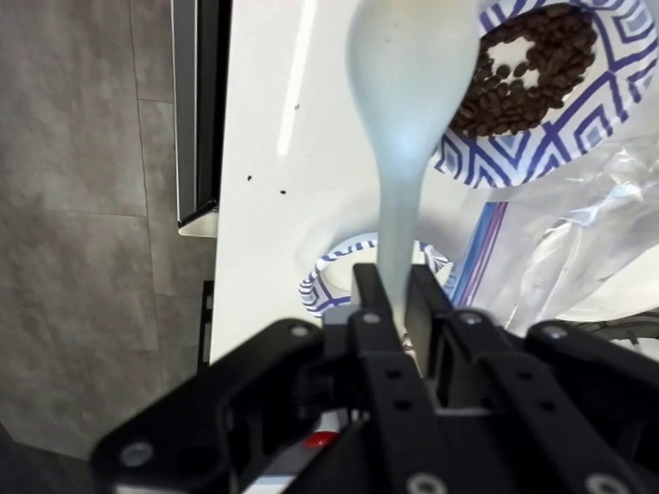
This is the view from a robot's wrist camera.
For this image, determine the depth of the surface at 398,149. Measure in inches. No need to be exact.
6

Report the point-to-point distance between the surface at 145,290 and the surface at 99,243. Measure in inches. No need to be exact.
12

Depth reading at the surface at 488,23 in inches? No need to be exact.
12

